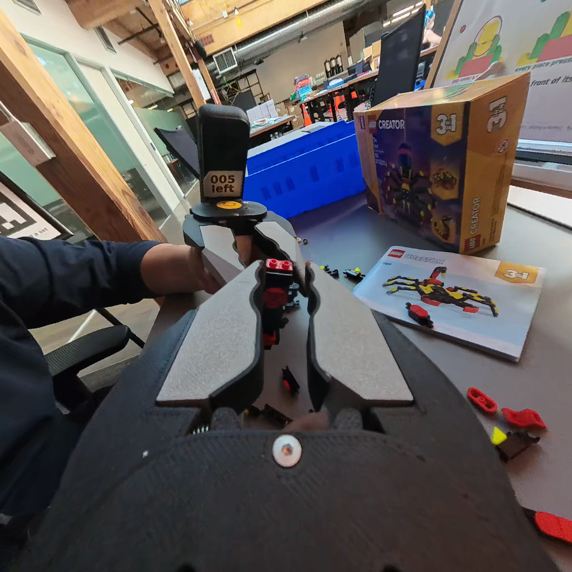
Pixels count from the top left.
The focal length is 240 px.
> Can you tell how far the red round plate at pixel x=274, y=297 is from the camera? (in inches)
~5.6 in
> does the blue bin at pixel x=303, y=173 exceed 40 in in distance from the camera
no
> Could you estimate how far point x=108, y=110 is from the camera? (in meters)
~3.618 m
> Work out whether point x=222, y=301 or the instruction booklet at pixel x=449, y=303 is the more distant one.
the instruction booklet at pixel x=449, y=303
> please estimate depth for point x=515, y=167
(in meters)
~0.207 m
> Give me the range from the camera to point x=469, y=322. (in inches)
~7.4 in
